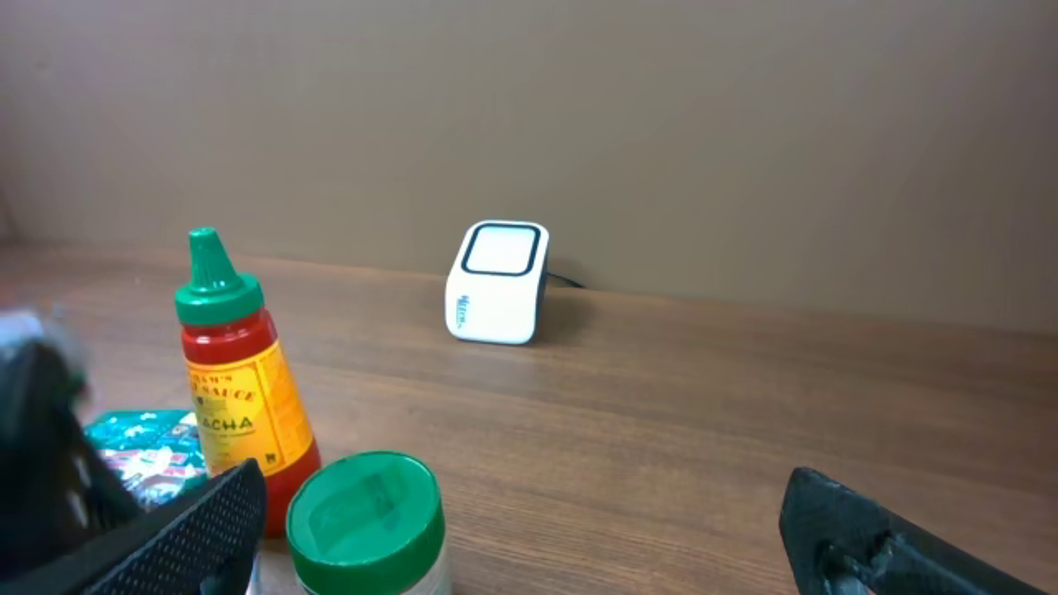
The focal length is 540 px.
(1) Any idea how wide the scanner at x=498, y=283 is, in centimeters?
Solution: about 9.2 cm
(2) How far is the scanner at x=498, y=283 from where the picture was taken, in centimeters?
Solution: about 51.3 cm
